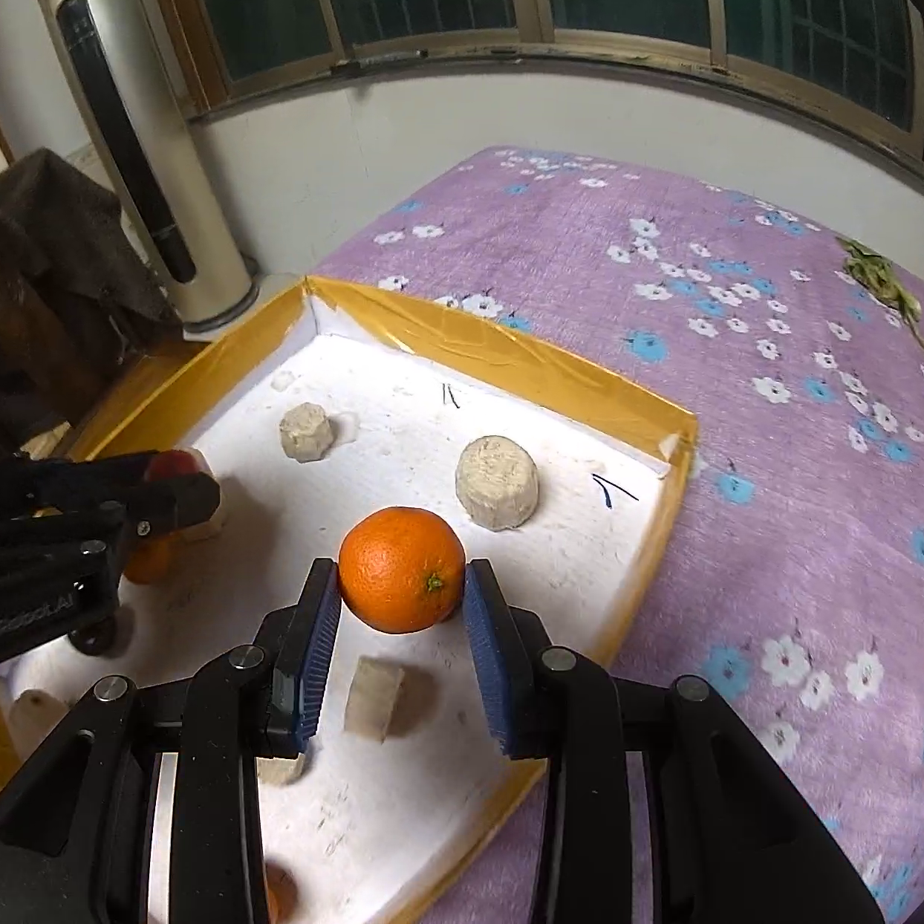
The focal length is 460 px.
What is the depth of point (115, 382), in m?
0.817
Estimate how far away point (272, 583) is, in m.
0.186
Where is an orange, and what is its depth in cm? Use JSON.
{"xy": [401, 579], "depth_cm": 10.6}
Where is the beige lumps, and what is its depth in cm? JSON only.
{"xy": [498, 483], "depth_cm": 16.7}
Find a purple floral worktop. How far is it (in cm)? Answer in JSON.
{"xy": [771, 479], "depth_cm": 16.8}
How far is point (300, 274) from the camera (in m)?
1.877
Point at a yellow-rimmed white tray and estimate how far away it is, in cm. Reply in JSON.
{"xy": [518, 364], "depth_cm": 20.6}
